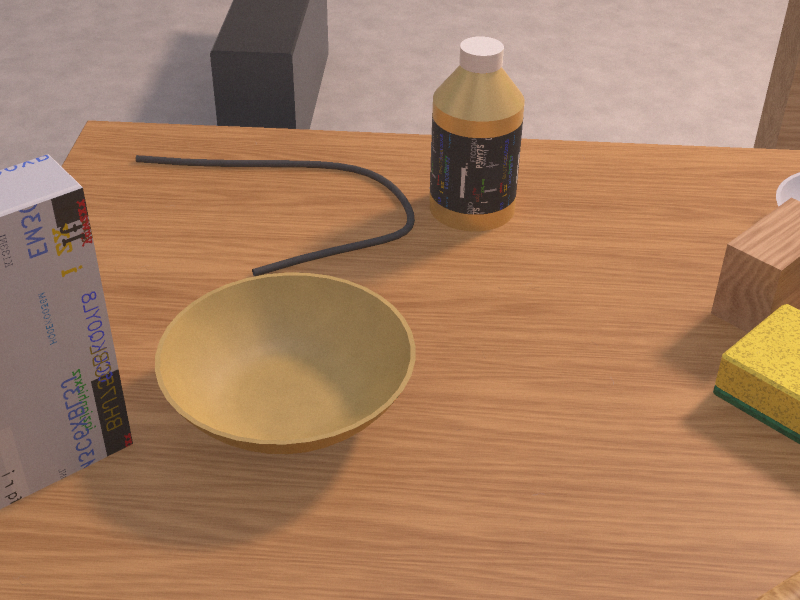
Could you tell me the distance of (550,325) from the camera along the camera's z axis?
2.417ft

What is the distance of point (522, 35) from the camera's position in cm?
273.2

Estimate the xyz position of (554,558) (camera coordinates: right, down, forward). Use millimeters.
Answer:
(81, 136, 586)

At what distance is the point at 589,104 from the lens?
2461mm

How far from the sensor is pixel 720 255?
2.627ft

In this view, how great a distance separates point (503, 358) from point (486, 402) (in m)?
0.043

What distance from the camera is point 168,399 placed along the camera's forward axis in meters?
0.618

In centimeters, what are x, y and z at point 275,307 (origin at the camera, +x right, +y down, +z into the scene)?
(-7.9, 0.5, 71.0)

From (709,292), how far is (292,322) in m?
0.288

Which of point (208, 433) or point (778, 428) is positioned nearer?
point (208, 433)

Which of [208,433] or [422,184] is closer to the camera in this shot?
[208,433]

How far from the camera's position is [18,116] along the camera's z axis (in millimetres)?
2390

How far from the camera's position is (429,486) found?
625 millimetres

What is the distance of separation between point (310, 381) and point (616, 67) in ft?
6.840

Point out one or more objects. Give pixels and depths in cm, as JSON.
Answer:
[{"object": "block", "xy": [761, 269], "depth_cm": 70.2}, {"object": "bottle", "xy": [476, 140], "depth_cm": 77.2}]

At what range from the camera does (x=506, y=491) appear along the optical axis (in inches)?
24.51

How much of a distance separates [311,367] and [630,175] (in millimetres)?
335

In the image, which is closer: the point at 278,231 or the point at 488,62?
the point at 488,62
